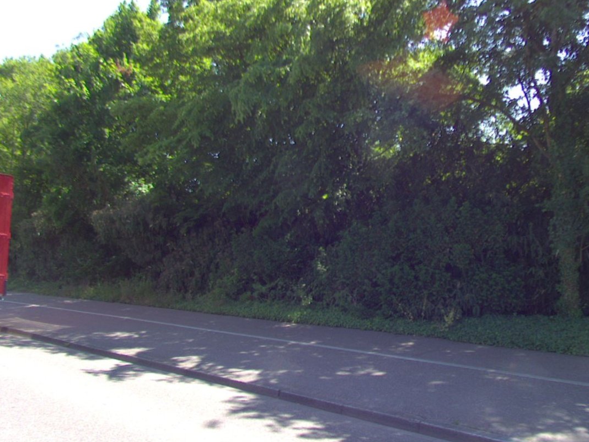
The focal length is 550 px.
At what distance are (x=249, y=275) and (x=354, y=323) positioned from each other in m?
4.53

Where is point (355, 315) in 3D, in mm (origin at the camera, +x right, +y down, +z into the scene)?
(1310, 1951, 11491)

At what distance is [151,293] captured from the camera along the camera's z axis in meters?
18.8

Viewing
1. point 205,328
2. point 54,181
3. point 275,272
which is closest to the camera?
point 205,328

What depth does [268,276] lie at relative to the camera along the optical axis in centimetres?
1459

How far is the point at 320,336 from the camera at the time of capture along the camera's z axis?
1143 cm

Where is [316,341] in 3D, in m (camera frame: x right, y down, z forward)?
(0.45, 2.32, 10.82)

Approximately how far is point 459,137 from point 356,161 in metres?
2.82

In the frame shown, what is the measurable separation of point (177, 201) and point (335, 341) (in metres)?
13.0

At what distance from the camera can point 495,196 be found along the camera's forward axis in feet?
38.3

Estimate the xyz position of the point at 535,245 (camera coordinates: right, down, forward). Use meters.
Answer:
(4.80, 0.47, 10.59)

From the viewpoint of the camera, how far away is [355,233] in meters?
14.4

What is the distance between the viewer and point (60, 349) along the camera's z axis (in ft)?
36.5

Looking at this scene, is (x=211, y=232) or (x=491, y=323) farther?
(x=211, y=232)

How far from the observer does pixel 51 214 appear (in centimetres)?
2403

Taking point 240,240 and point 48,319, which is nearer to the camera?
point 48,319

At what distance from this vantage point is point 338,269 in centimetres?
1343

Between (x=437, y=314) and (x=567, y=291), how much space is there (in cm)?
324

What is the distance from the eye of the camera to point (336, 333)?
1161 cm

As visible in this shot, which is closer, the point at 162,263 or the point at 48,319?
the point at 48,319

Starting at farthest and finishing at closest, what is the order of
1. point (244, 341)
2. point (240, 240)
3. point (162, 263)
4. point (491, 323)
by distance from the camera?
1. point (162, 263)
2. point (240, 240)
3. point (244, 341)
4. point (491, 323)

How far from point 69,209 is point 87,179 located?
224 cm

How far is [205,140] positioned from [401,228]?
24.4 ft
